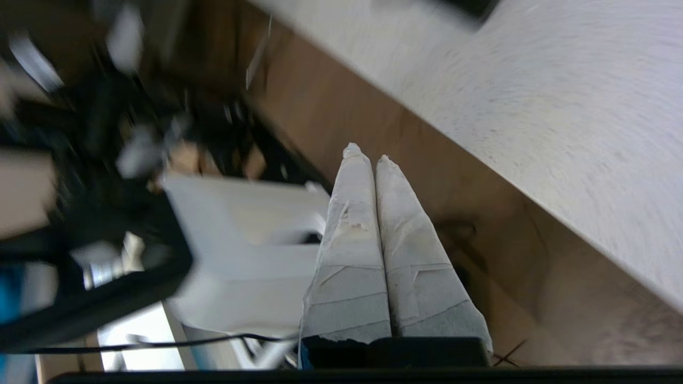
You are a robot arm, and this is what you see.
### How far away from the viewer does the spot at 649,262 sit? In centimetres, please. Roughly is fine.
25 centimetres

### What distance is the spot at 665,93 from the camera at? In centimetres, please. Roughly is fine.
25 centimetres

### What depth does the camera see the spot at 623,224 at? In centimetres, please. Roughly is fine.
26 centimetres

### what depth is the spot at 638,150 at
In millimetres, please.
255 millimetres

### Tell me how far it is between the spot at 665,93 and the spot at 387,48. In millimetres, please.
271 millimetres

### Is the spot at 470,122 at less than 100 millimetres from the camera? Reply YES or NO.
NO

